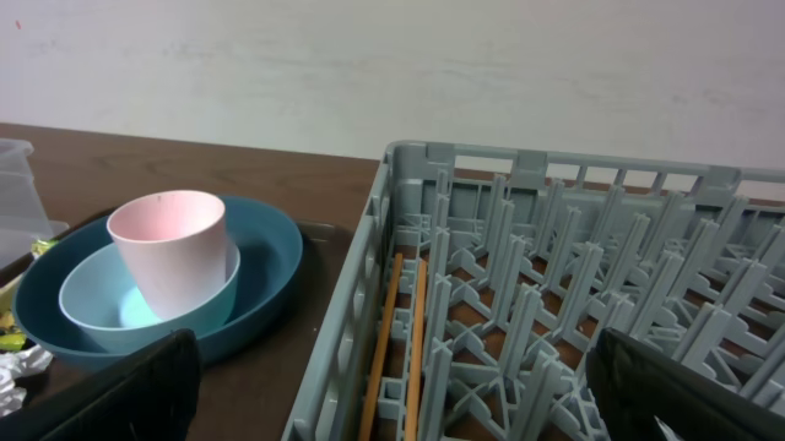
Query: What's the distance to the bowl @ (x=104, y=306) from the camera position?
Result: Estimated at 11.5 inches.
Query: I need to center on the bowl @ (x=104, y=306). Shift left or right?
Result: Left.
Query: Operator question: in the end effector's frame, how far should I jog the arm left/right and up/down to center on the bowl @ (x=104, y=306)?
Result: Move the gripper 8.3 inches to the left and 4.3 inches down.
